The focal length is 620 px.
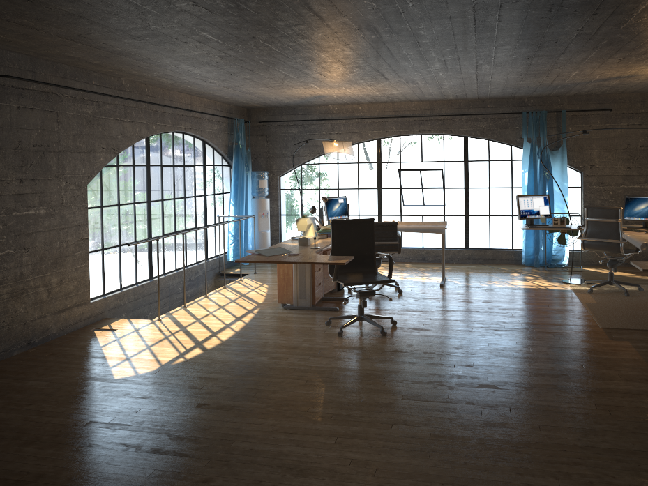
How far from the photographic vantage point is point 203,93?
8014mm

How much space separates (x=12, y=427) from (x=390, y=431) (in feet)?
7.32

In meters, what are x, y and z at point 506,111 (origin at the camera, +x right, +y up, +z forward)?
(2.74, 1.98, 9.10)

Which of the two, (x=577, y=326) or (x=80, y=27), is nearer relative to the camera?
(x=80, y=27)

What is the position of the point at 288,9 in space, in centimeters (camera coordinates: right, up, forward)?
(-22, 147, 376)

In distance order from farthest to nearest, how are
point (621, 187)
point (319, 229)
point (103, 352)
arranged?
point (621, 187) → point (319, 229) → point (103, 352)

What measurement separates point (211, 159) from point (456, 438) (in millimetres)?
27755

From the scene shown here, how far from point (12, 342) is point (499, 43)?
4.72m

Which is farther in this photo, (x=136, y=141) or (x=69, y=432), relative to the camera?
(x=136, y=141)

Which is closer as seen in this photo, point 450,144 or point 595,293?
point 595,293

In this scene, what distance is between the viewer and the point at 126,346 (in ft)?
17.8

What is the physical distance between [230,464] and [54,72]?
13.2 feet

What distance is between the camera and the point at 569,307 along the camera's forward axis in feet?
21.5

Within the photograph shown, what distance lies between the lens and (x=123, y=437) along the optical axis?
3632 millimetres

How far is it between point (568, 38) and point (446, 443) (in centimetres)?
326

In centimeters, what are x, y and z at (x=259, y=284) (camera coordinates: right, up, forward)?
(-83, -54, 812)

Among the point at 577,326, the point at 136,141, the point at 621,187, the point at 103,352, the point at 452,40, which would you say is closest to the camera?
the point at 452,40

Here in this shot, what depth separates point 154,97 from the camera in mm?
7230

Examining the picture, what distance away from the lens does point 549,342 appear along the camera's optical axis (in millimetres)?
5295

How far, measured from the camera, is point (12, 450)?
3.50 metres

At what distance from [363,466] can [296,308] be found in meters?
3.51

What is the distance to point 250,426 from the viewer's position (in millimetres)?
3746

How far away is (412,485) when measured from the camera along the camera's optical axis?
9.96ft
